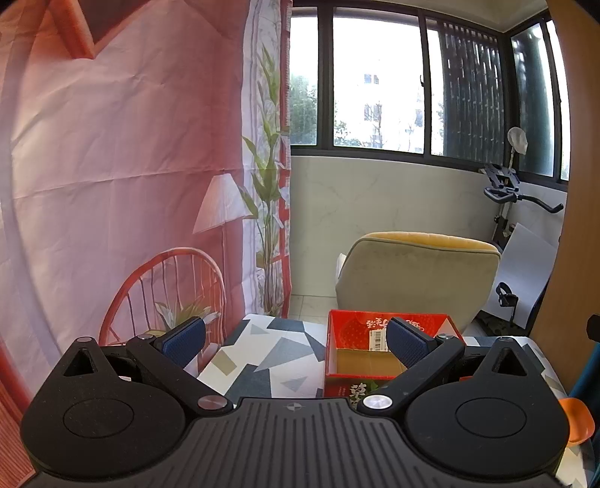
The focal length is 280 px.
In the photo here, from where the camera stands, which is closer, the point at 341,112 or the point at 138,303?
the point at 138,303

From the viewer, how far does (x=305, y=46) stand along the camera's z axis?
1642 mm

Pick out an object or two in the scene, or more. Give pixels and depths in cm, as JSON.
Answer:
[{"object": "red cardboard box", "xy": [375, 334], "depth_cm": 65.5}, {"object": "pink printed backdrop", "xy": [113, 169], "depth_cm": 33.5}, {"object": "patterned table", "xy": [270, 357], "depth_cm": 67.4}]

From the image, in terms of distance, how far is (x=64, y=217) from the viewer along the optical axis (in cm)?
26.8

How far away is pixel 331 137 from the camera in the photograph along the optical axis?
1824mm

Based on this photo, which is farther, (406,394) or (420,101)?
(420,101)

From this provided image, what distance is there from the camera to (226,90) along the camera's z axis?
57.8 centimetres

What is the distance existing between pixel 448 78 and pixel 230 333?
86.19 inches

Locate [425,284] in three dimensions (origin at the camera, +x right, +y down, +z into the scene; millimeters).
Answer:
(329, 77, 654)

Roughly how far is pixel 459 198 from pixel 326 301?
1.216 meters

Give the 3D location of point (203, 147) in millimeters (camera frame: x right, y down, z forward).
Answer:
(-193, -224, 542)

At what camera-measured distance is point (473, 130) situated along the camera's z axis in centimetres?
165.4

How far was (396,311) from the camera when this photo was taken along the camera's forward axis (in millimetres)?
727

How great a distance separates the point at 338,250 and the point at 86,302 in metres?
1.733

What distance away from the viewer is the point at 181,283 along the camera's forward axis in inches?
21.09

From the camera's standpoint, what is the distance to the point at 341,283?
0.789 m

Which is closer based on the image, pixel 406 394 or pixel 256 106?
pixel 406 394

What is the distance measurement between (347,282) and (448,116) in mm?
1720
